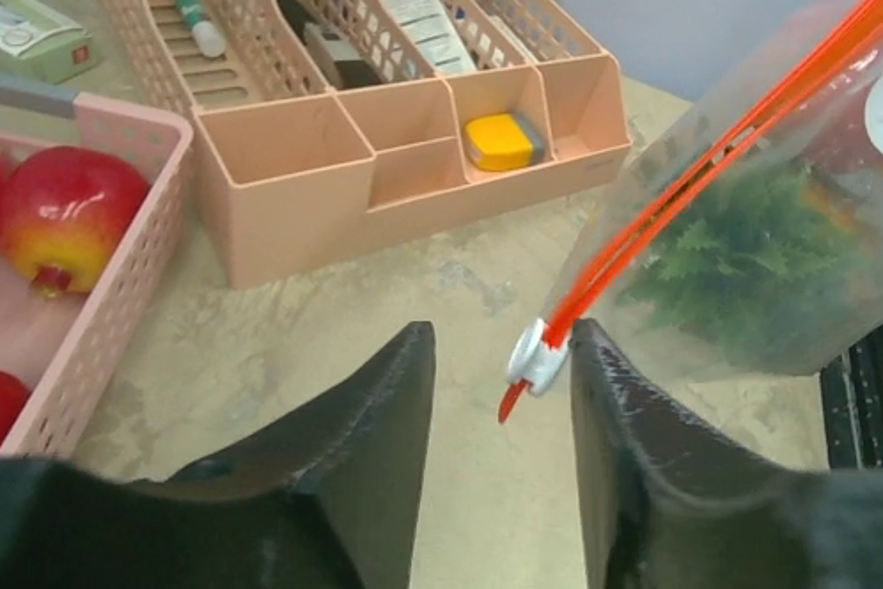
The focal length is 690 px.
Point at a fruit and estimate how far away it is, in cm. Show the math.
Pixel: (66, 208)
Endpoints: (25, 278), (97, 153)
Size in pixels = √((97 - 25)² + (278 - 153)²) = 144 px
True size ≈ 7.2 cm
Depth = focal length · true size / size in pixels = 690 · 7.2 / 144 = 34.5 cm
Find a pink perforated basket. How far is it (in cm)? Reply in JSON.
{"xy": [23, 346], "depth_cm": 35.2}
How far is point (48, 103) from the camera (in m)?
0.373
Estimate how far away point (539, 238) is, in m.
0.528
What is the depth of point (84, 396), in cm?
32.2
